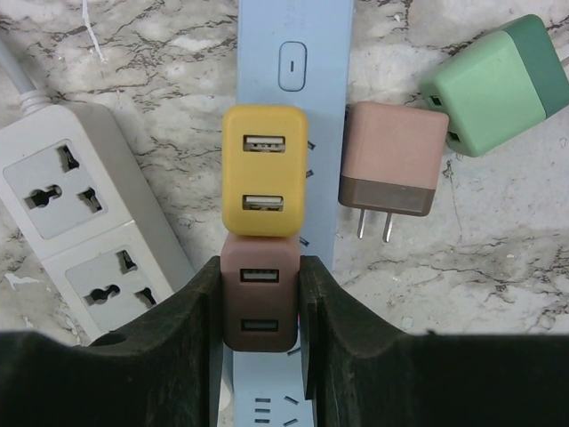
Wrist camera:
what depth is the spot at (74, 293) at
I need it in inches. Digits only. 6.8
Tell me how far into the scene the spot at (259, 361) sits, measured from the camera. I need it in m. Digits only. 0.184
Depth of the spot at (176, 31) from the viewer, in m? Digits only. 0.173
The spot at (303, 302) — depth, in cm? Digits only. 10.2
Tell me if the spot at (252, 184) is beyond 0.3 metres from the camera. Nope
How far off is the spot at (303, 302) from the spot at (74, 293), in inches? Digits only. 4.8
